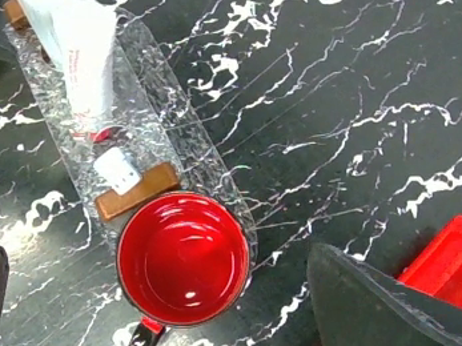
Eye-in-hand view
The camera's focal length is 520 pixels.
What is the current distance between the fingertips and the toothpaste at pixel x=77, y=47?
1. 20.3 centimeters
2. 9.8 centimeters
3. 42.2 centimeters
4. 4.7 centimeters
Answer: 1
